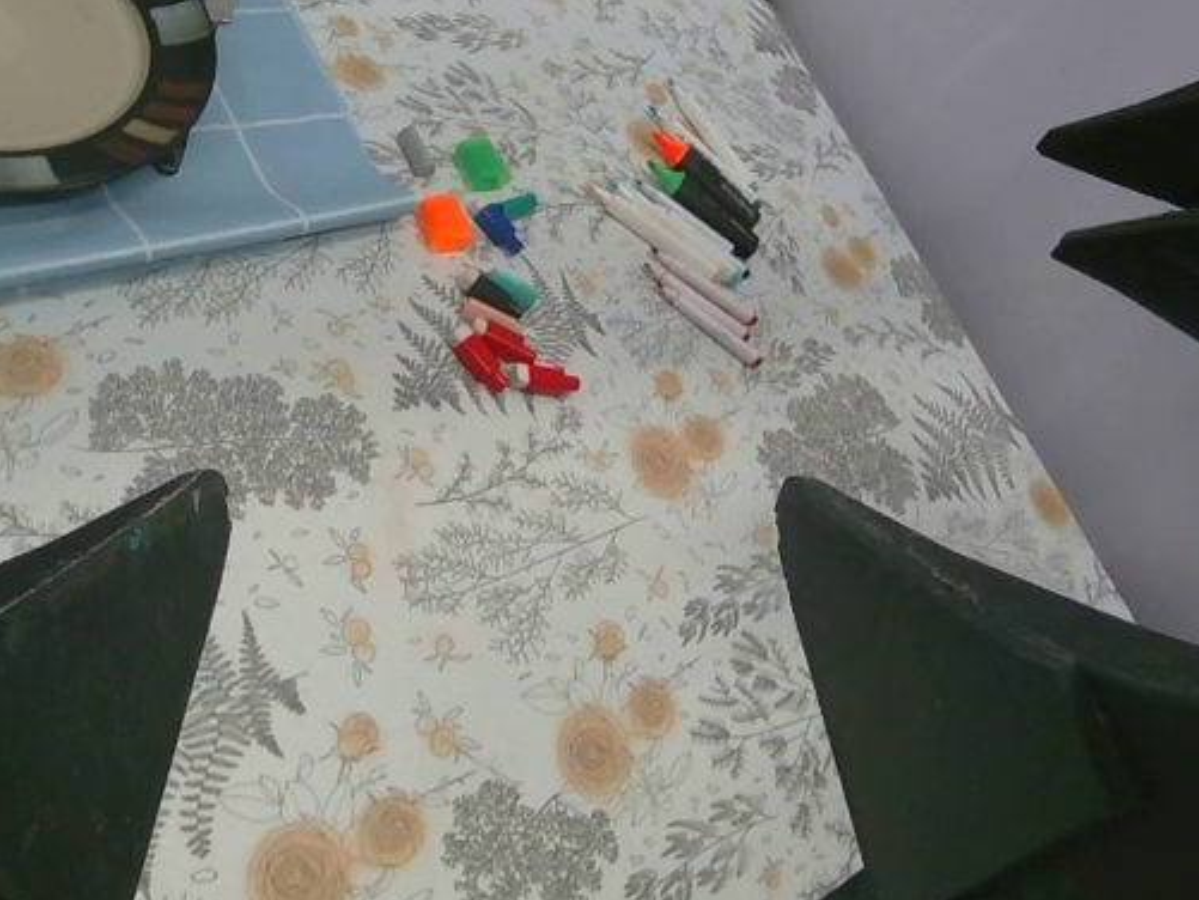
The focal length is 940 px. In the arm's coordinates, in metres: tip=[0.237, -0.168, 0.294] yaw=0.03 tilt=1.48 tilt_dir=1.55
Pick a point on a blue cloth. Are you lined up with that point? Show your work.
Blue cloth: at (276, 171)
Going straight down, the gripper lands at: (160, 783)
Error right in the picture ≈ -0.004 m
Error up in the picture ≈ 0.310 m
Picture right, in the arm's axes = (cos(yaw), sin(yaw)) = (cos(0.03), sin(0.03)) = (1.000, 0.030)
Picture up, in the arm's axes = (-sin(yaw), cos(yaw)) = (-0.030, 1.000)
Move = error right × picture right + error up × picture up = -0.004 × (1.000, 0.030) + 0.310 × (-0.030, 1.000) = (-0.013, 0.310) m
Target = tip + move = (0.237, -0.168) + (-0.013, 0.310) = (0.224, 0.142) m
Distance to move = √((-0.013)² + 0.310²) = 0.310 m
Lined up (within 0.02 m)? 0.310 ≥ 0.02, so no
